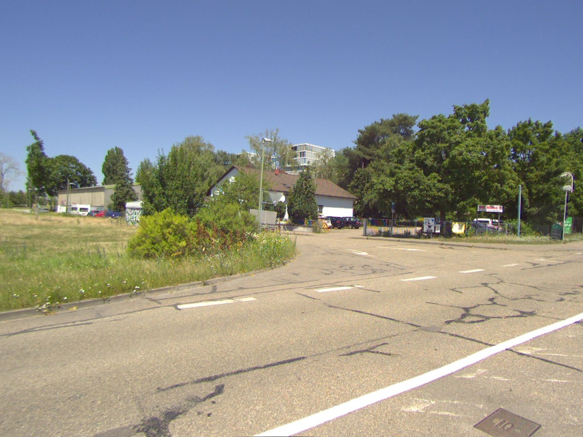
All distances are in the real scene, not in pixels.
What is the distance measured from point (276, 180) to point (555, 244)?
32.6 m

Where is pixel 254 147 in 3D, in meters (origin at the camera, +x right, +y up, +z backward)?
(-8.31, 15.08, -79.50)

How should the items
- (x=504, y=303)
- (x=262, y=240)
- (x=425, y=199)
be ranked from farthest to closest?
(x=425, y=199) → (x=262, y=240) → (x=504, y=303)

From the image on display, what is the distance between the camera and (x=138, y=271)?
24.3 feet

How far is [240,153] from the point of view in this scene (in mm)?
76978

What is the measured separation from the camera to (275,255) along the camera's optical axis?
41.2ft

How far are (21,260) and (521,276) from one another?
12.9 meters

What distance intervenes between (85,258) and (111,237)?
732cm

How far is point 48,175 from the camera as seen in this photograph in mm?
26940

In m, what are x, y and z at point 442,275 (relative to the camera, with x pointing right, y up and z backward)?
(4.23, -1.54, -10.20)

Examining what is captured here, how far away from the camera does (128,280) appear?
6.75 meters

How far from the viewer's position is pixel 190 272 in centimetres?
832

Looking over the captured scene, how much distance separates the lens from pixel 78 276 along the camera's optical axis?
23.3 ft

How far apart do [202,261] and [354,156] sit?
63.8 metres

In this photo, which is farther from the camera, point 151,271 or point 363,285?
point 363,285

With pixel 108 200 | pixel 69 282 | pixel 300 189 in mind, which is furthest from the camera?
pixel 108 200

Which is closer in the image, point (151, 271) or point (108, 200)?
point (151, 271)

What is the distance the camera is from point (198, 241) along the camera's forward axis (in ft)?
35.2

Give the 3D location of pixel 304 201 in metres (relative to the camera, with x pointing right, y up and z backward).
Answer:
(1.20, 1.51, -34.52)

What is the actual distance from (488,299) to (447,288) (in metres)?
1.02

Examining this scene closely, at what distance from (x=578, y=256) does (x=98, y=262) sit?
63.7ft

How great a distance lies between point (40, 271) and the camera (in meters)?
7.35

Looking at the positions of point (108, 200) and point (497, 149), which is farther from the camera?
point (108, 200)
